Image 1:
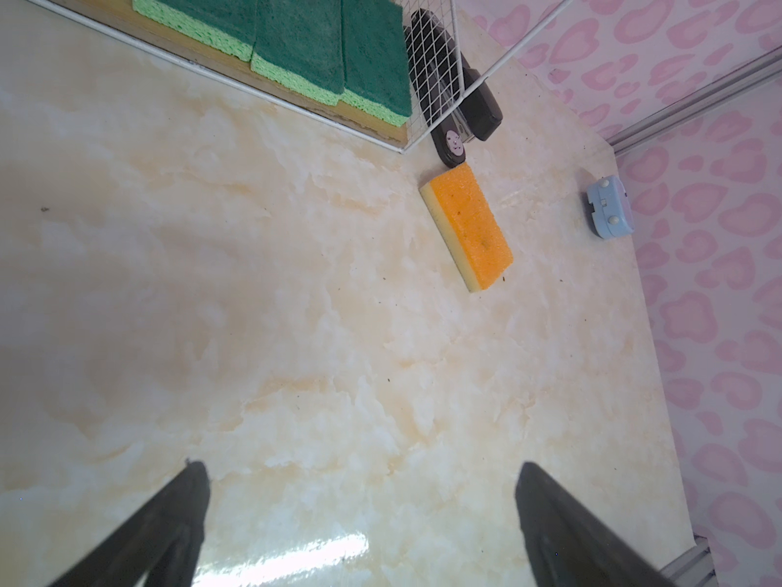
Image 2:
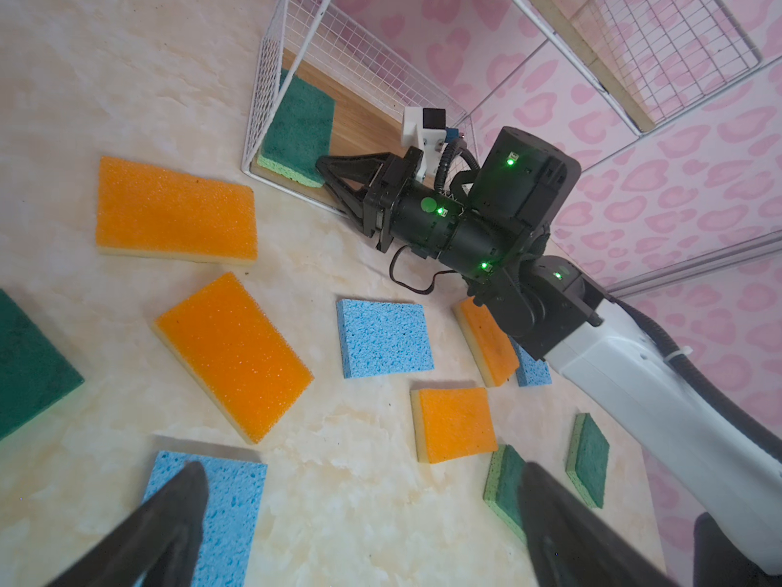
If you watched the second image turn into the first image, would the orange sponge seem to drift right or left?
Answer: right
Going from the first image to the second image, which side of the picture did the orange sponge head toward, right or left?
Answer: left
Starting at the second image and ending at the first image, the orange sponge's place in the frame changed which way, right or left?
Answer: right
